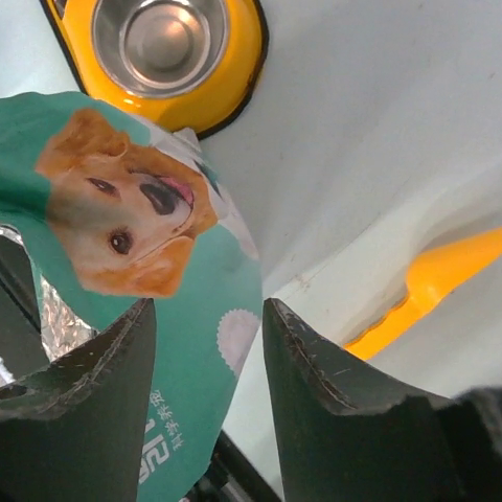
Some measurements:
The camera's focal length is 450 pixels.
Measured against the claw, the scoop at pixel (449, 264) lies right.
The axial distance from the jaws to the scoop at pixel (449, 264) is 18.6 cm.
